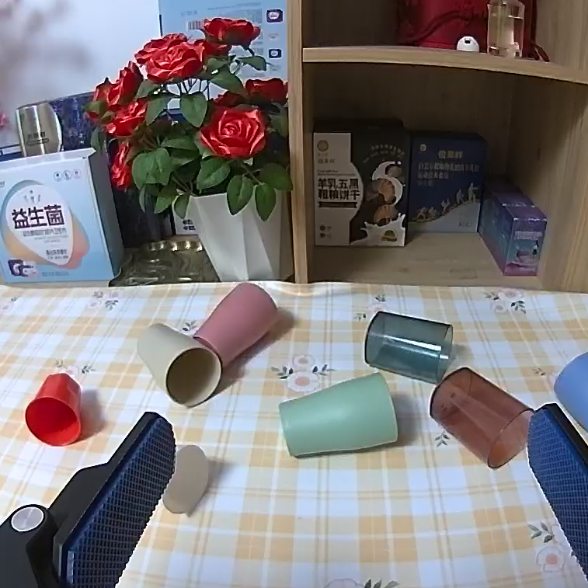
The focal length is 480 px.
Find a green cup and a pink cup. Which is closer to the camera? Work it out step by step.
Green cup: pixel (352, 414), depth ≈ 43.0 cm
Pink cup: pixel (244, 316), depth ≈ 57.1 cm
Compare the depths: 43.0 < 57.1
Answer: green cup
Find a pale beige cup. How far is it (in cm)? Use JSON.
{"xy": [179, 362], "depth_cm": 52.1}
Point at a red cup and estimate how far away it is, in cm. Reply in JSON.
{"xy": [53, 418], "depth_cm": 45.1}
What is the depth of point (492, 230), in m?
0.88
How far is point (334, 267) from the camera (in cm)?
84.2
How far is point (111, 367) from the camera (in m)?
0.56
